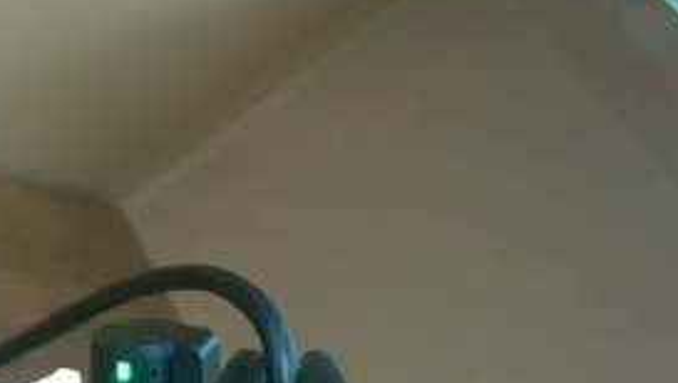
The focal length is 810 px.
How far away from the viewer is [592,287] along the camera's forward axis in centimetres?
101.2

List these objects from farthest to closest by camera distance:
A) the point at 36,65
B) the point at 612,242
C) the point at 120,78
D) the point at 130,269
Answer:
the point at 130,269, the point at 612,242, the point at 120,78, the point at 36,65

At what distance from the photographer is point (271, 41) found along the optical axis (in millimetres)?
1060

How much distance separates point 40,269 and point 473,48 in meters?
0.619

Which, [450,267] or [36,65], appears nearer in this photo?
[36,65]

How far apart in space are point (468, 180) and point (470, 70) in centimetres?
14.8

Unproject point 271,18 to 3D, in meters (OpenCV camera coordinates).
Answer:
(-0.086, -0.221, 1.012)

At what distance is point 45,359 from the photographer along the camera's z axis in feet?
2.733

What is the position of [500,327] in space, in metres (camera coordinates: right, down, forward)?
(0.198, 0.165, 1.037)

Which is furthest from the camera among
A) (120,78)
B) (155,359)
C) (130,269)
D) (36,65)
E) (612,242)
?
(130,269)

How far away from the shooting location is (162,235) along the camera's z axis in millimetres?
1190

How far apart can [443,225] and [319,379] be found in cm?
99.8

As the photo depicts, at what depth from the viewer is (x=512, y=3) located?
1080 mm

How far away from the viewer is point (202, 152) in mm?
1185

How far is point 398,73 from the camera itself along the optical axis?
1.116 m

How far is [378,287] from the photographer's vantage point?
108.7 centimetres

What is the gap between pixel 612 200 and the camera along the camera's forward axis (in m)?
1.016

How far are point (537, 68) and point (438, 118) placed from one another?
0.144m

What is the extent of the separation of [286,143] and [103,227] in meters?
0.283

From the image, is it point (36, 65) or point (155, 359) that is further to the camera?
point (36, 65)

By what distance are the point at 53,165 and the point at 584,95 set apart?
26.96 inches

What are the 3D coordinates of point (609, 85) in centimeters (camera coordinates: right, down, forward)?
(34.1, -13.5, 103.1)
